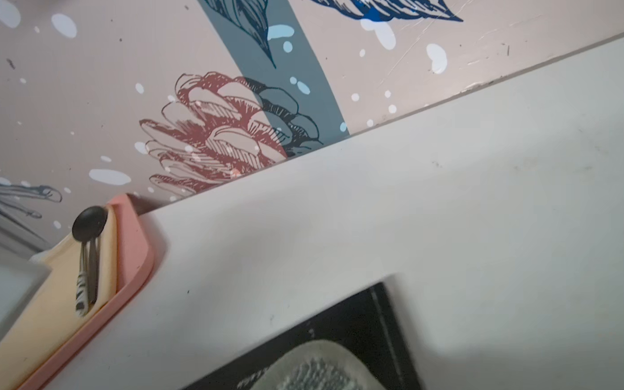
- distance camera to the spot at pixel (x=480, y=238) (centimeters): 16
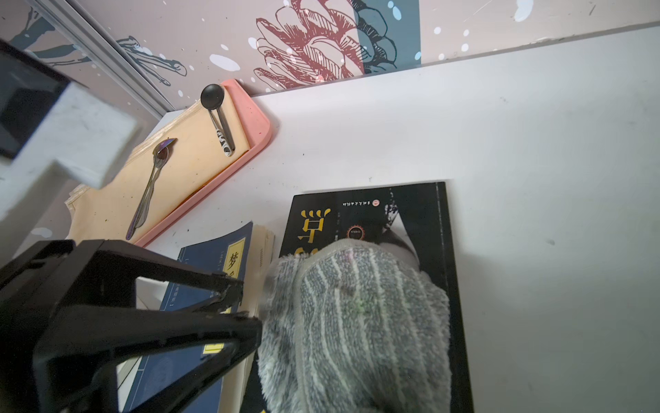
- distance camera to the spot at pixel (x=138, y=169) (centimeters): 37
